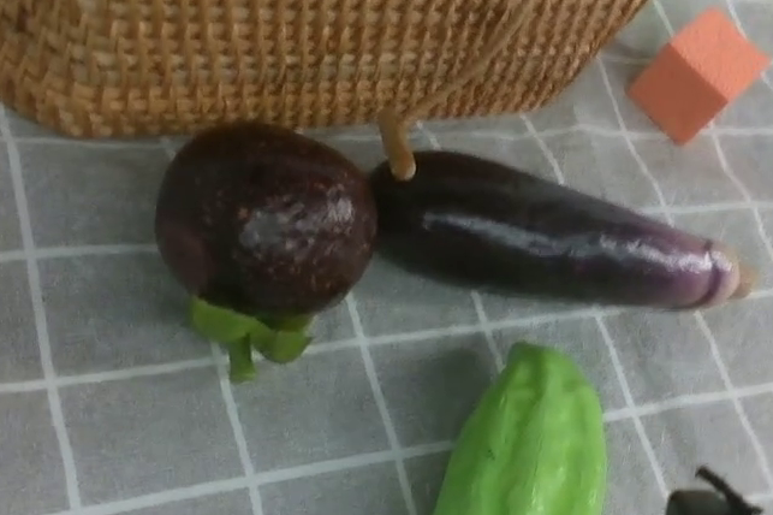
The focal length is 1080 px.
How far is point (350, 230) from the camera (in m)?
0.301
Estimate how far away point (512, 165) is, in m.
0.398
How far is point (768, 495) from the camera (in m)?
0.397
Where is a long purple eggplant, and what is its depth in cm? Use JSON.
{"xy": [488, 229], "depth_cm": 34.3}
